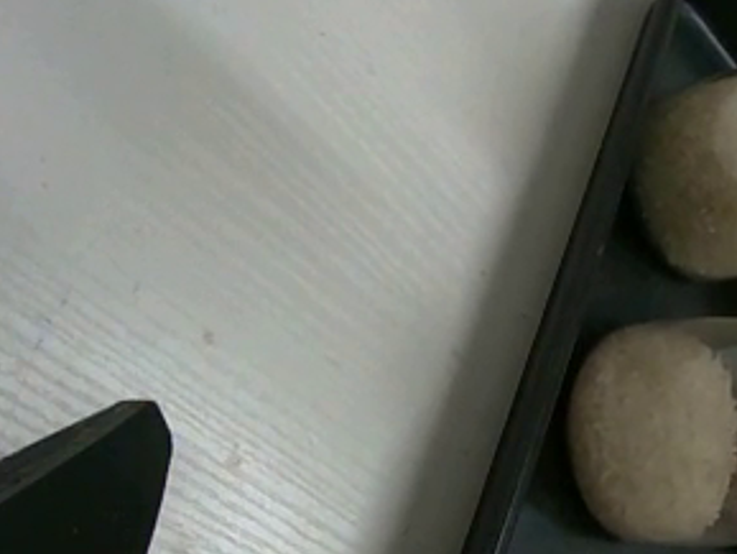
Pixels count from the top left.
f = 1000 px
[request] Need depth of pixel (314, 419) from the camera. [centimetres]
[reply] 21.9 cm
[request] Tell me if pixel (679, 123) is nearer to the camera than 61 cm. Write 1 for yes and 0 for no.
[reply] 1
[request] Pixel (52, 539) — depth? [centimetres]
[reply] 11.9 cm
